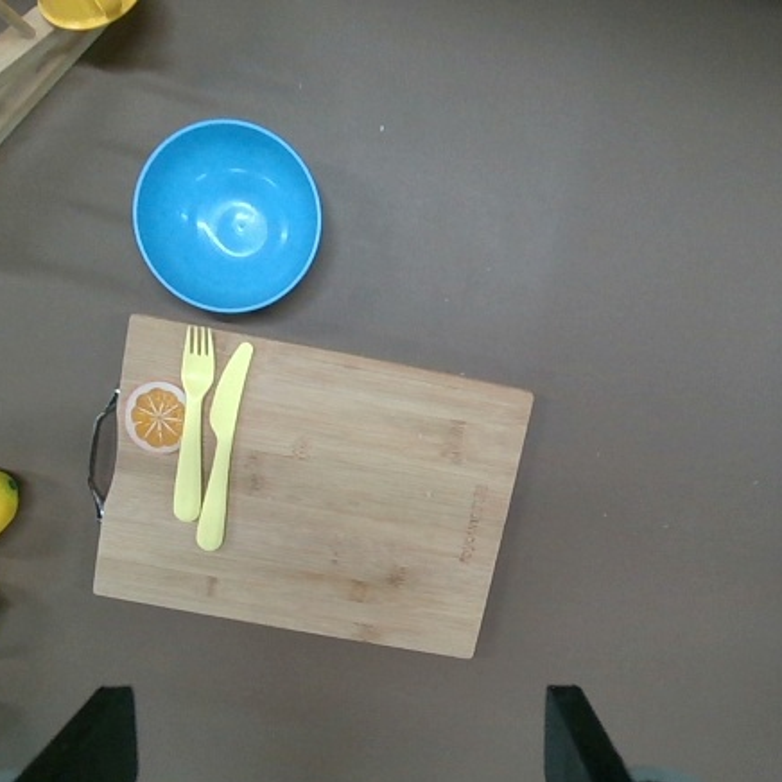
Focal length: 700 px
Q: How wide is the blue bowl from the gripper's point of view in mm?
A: 134 mm
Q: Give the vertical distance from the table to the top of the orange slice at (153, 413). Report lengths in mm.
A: 18 mm
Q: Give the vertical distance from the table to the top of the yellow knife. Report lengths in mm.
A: 19 mm
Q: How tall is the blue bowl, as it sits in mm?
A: 47 mm
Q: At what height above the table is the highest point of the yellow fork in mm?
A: 20 mm
